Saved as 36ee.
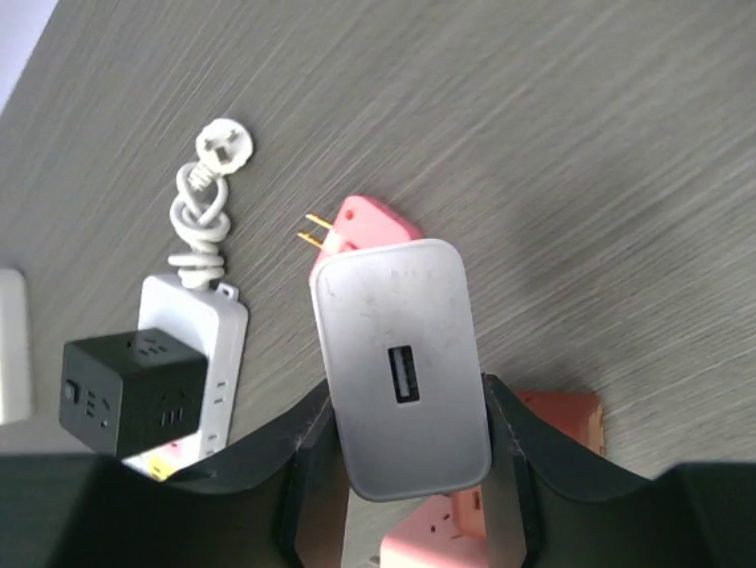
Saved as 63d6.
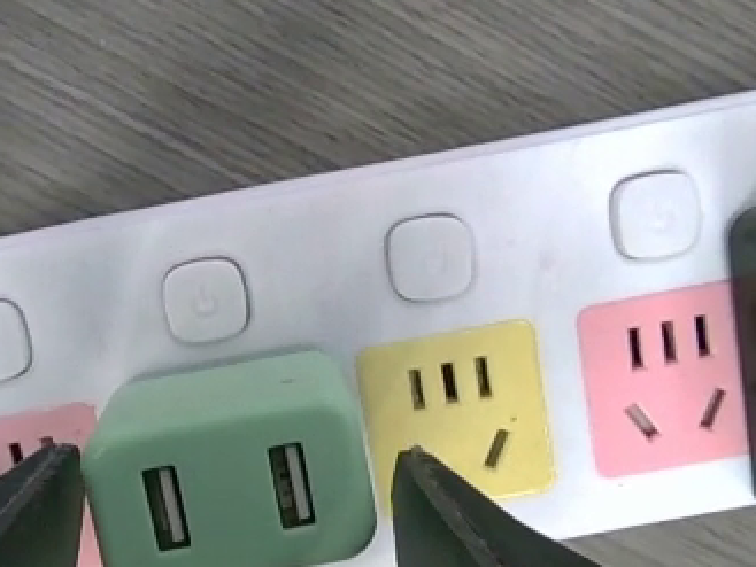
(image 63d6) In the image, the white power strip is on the right.
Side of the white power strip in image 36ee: left.
